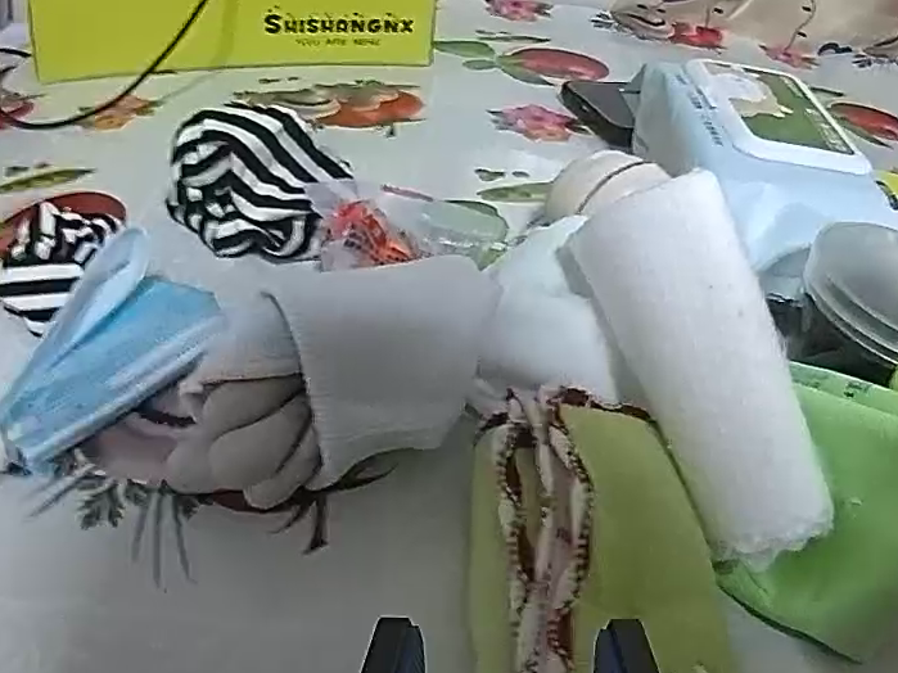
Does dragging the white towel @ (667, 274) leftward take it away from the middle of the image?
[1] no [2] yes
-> [1] no
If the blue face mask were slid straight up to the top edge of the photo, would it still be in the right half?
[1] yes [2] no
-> [2] no
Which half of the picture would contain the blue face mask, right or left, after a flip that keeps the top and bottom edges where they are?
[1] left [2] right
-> [2] right
